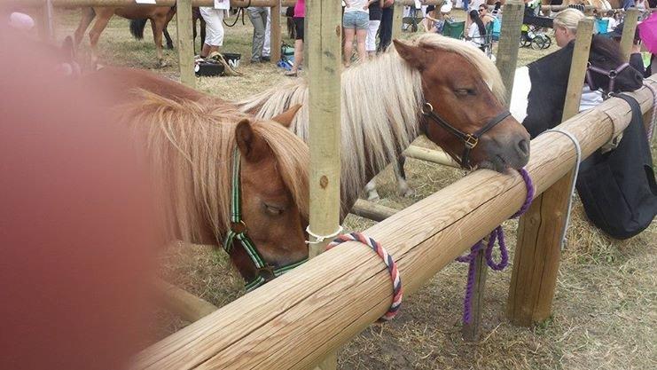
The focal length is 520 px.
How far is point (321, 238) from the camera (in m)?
1.374
